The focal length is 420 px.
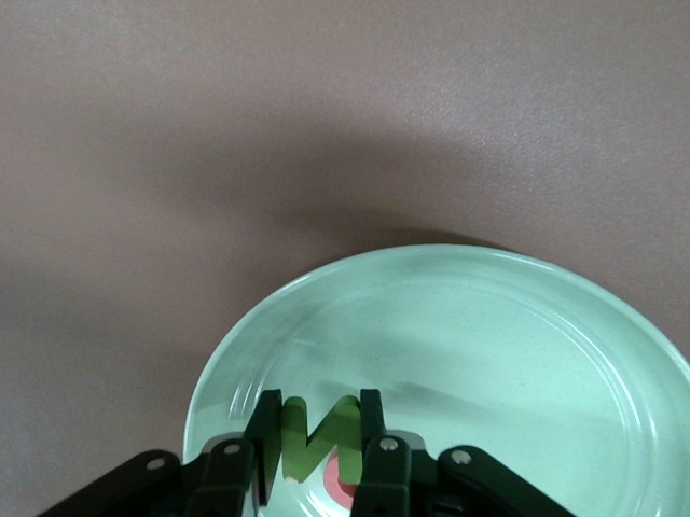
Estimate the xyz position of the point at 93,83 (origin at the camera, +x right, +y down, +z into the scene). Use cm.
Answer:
(-9.9, -6.9, 16.1)

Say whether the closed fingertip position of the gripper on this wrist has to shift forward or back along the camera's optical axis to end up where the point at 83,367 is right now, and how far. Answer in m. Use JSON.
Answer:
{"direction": "forward", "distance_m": 0.032}

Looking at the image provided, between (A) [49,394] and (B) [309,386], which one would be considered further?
(A) [49,394]

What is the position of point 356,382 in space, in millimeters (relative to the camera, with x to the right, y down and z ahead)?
(4, 51, 174)

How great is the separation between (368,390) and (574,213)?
0.098 m

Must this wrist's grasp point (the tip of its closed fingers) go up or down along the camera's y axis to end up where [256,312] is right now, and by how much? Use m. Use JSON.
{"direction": "up", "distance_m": 0.040}

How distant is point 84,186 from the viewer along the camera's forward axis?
172mm

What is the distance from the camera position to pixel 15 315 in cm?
19.3

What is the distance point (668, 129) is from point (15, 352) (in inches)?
11.32

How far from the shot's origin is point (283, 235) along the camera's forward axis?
0.166m

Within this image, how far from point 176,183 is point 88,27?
65 mm

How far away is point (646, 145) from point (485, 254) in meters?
0.069

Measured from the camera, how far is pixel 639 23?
13.2 cm

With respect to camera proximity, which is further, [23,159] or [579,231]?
[23,159]

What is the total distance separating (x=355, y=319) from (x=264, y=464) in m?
0.063

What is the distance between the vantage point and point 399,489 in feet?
0.298

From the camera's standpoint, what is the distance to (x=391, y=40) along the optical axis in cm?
14.3

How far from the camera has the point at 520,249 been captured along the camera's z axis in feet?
0.509

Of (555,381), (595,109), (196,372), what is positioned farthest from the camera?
(196,372)

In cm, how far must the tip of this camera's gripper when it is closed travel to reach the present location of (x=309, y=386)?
1.5

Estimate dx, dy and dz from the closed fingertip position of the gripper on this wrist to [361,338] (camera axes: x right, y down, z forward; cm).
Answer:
(1.7, -2.8, 0.5)

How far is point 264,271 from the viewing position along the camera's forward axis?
17.1 cm

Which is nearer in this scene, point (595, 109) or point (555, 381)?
point (595, 109)

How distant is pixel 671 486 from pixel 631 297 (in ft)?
0.236

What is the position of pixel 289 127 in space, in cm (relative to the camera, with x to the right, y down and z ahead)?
(-2.2, -5.0, 15.6)

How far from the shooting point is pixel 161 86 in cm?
15.8

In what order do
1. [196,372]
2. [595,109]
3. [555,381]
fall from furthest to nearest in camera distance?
[196,372] > [555,381] > [595,109]
